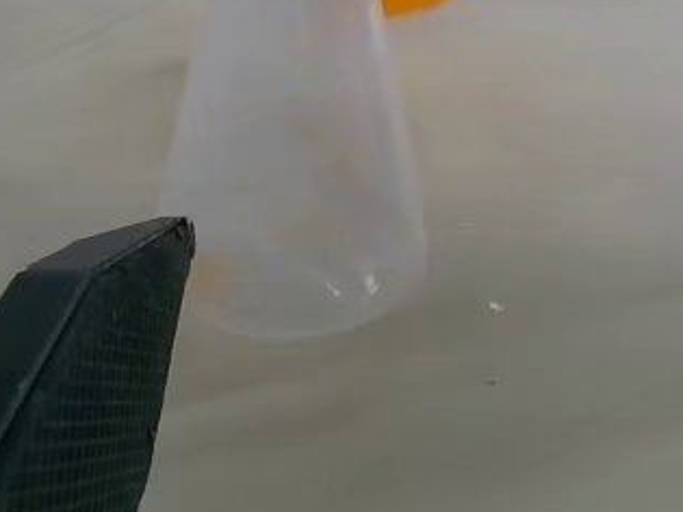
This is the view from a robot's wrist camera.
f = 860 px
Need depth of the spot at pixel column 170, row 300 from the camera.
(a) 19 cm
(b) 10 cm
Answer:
(b)
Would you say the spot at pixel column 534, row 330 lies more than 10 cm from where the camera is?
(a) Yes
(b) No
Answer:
(a)
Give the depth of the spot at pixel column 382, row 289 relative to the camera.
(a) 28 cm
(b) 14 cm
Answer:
(a)
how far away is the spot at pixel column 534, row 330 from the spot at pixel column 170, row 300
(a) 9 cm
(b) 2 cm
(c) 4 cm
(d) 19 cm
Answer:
(d)
